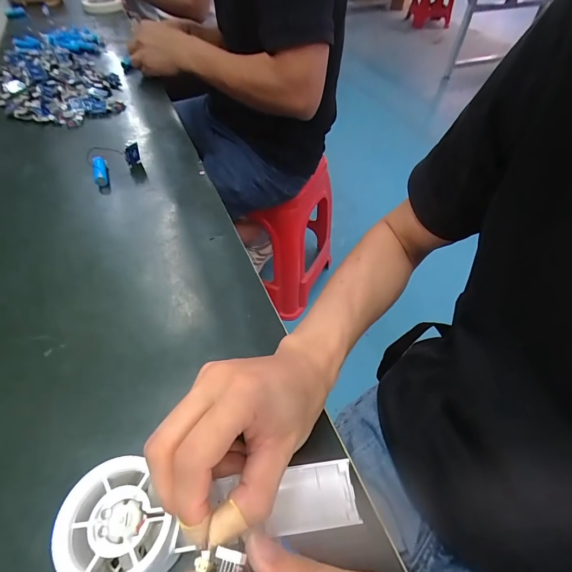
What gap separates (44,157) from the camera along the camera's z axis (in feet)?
1.58

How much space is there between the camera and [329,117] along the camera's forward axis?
2.593 feet

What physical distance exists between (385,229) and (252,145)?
505mm

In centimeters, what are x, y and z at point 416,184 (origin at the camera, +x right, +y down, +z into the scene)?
(12.7, -9.9, 33.0)

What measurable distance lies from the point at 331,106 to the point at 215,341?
2.184ft

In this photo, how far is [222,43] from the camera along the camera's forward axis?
82.3 cm

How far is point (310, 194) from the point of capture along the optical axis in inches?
39.30

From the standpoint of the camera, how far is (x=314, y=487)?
0.21 m

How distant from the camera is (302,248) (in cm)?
111.5

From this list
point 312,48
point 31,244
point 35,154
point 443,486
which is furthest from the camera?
point 312,48

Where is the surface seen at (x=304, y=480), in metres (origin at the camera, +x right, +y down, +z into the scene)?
(0.011, 0.121, 0.210)

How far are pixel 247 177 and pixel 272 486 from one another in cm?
70.8

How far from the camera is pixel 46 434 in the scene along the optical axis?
0.797 feet

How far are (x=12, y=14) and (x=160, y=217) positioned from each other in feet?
3.49

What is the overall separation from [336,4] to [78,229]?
0.54 meters

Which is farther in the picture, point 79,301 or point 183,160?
point 183,160

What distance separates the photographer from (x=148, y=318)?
0.31m

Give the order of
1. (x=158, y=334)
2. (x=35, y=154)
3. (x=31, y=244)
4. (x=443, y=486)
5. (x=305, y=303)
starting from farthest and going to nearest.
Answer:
(x=305, y=303) > (x=35, y=154) > (x=31, y=244) > (x=443, y=486) > (x=158, y=334)

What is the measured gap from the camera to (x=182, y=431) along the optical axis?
0.17 m

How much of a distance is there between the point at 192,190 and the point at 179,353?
0.765 ft

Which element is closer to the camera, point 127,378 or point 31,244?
point 127,378

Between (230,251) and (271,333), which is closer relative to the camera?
(271,333)

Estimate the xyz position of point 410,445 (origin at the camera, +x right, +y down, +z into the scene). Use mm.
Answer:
(133, 170, 361)
